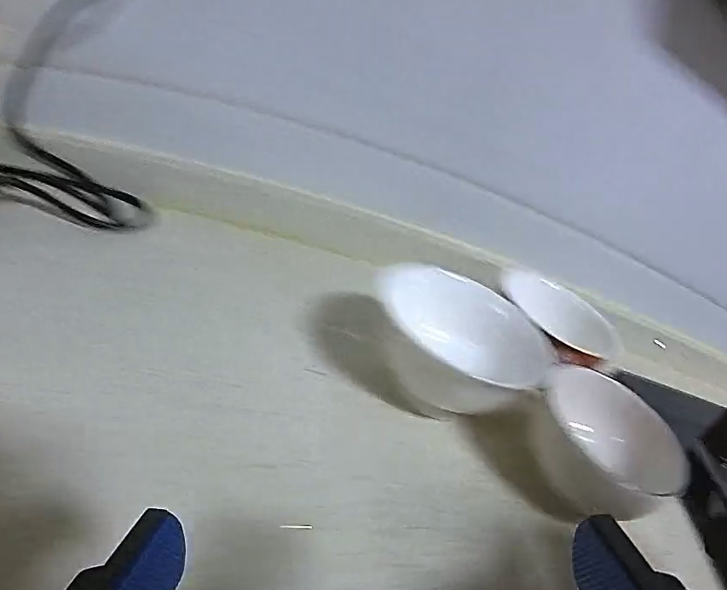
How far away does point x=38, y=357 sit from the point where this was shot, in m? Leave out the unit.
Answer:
0.232
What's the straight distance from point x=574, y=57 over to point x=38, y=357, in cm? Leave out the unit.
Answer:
42.5
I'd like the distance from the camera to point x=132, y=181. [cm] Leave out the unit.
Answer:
39.0
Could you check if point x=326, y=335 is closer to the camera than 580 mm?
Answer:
yes
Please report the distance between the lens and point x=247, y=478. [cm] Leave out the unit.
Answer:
22.3
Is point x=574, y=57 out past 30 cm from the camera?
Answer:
yes
